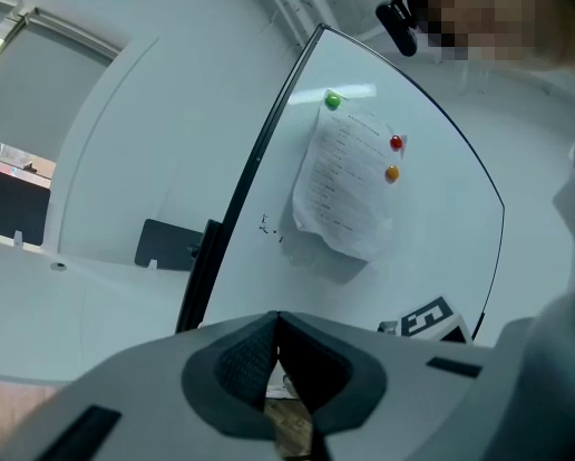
**Quick sanity check: the point at (381, 367) more than 1.9 cm out from the camera?**
yes

**Distance of the point at (155, 259) from the lens in centimetres? Leave out the unit.**
68.2

**Of the point at (193, 200) and the point at (134, 266), which lies nearer to the camera?**
point at (134, 266)

**Give me the depth of the point at (253, 226). Measure in centimetres. Leave out the unit.**
25.7

**Depth estimate for the point at (320, 295), please. Measure in centimetres. Leave out the unit.**
28.8

